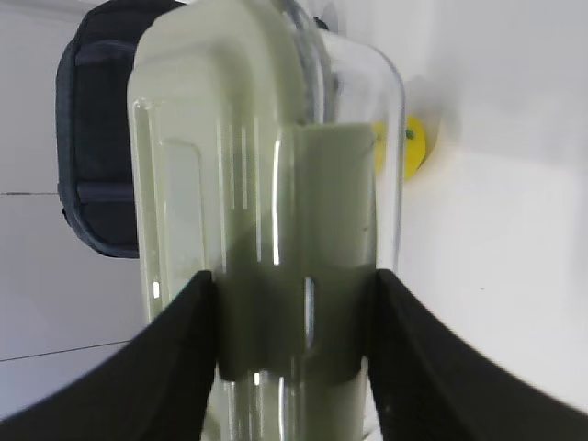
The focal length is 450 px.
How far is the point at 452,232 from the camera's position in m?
0.267

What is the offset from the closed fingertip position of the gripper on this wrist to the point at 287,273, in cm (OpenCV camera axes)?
(-0.1, -1.1, -2.8)

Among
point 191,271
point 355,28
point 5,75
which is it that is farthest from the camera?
point 5,75

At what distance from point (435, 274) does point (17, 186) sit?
1001mm

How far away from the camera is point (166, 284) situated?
0.469ft

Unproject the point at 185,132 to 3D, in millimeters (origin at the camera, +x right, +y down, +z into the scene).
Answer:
(-28, -18, 115)

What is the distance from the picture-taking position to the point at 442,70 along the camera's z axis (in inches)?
10.71

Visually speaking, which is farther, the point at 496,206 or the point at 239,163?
the point at 496,206

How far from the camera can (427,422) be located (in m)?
0.070

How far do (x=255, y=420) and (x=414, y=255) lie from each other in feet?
0.687

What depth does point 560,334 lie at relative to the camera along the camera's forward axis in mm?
213

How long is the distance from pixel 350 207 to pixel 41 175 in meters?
1.085

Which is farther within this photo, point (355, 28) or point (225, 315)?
point (355, 28)

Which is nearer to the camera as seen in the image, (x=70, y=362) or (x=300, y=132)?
(x=300, y=132)

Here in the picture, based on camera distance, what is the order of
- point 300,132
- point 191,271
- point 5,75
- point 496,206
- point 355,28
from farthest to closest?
point 5,75 → point 355,28 → point 496,206 → point 191,271 → point 300,132

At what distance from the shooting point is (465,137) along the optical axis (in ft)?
0.848

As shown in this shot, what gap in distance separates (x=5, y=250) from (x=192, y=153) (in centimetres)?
110.6

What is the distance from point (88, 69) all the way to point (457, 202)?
0.320m

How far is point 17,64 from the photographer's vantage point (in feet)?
3.128

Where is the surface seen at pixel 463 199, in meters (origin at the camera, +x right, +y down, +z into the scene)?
(0.096, -0.002, 0.260)

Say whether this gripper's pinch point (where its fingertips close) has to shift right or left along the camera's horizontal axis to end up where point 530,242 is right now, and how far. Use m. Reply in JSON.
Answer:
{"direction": "right", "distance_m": 0.117}

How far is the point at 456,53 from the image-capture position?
0.865ft

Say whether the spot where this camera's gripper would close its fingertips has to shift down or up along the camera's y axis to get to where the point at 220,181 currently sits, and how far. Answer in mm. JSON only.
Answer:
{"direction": "up", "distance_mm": 30}

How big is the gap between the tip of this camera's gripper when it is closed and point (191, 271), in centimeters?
2.9

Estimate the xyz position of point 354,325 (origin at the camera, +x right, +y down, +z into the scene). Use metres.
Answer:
(0.013, 0.027, 0.101)

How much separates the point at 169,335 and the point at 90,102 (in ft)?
1.183

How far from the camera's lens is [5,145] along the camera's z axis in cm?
97.1
